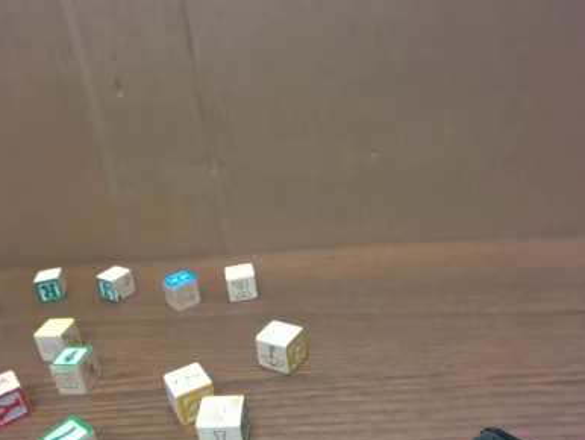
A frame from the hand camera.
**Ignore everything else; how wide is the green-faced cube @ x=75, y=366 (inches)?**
Around 1.5in across.

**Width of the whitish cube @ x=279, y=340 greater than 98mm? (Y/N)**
N

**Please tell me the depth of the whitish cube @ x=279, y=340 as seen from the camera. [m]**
Estimated at 0.403m.

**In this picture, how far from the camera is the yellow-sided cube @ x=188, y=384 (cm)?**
Looks like 36.9cm.

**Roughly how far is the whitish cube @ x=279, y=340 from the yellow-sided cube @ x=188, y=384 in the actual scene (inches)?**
The distance is about 3.3in.

